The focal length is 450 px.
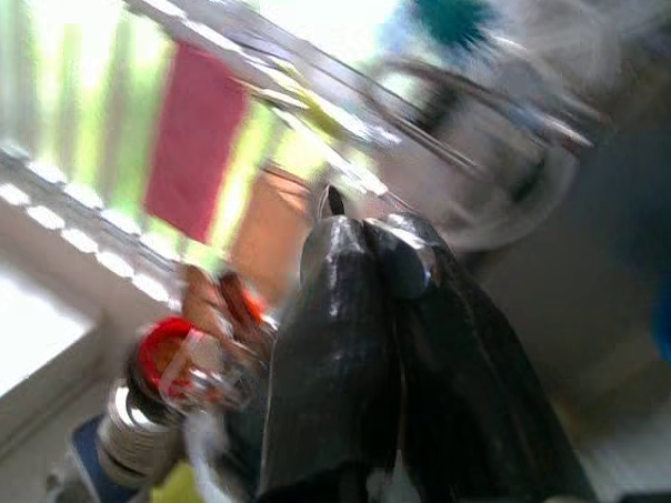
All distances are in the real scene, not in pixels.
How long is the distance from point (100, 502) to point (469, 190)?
1075 mm

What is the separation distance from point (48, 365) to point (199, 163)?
0.643 m

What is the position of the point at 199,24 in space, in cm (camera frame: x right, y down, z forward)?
(-19.5, -32.3, 62.4)

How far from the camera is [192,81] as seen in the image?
0.692 m

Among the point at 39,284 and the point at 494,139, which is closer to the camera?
the point at 494,139

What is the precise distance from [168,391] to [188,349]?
0.084 meters

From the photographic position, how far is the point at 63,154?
0.935m

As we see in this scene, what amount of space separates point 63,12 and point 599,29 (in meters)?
0.843

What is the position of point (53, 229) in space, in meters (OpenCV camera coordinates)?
(-0.669, -0.053, 1.038)

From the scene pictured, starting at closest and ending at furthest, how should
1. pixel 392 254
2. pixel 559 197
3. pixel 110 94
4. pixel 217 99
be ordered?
pixel 392 254 < pixel 559 197 < pixel 217 99 < pixel 110 94

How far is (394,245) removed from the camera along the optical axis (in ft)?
0.239

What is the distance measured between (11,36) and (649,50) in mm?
1038

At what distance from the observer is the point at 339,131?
57.5cm

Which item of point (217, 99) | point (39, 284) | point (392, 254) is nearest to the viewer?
point (392, 254)

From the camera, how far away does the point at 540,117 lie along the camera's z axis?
332 millimetres

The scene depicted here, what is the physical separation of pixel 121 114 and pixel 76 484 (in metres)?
0.880

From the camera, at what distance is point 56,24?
79.1cm

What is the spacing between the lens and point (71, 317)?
107.7 cm

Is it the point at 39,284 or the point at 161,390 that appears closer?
the point at 161,390

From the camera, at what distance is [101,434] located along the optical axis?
103.5cm

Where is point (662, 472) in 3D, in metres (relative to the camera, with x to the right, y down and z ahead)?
(0.315, 0.213, 0.433)

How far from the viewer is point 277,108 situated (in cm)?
62.9

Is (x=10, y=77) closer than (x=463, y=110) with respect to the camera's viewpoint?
No
